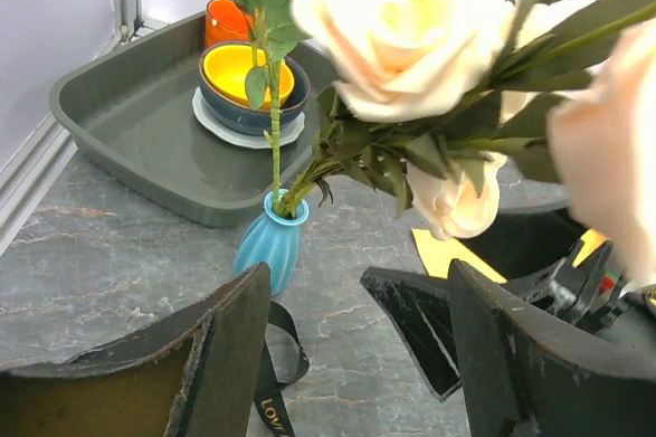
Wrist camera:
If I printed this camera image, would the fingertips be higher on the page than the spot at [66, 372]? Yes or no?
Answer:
Yes.
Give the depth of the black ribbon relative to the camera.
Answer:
391 mm.
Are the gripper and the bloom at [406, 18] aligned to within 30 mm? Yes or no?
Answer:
No.
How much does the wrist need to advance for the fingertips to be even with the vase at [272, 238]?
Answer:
148 mm.
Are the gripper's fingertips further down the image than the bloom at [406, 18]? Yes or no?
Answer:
Yes.
